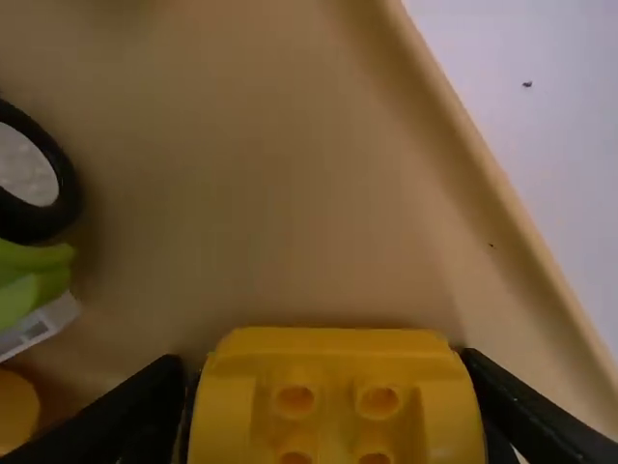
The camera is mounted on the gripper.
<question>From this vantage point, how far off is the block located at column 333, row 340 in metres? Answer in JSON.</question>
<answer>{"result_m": 0.081}</answer>
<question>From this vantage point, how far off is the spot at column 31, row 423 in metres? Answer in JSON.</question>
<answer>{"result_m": 0.084}</answer>
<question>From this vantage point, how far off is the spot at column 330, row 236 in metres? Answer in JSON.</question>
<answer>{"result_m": 0.087}</answer>
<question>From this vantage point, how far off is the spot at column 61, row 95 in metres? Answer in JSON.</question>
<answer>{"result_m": 0.078}</answer>
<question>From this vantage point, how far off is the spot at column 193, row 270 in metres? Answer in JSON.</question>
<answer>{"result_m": 0.090}</answer>
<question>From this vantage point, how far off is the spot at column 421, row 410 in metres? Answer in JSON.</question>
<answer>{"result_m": 0.067}</answer>
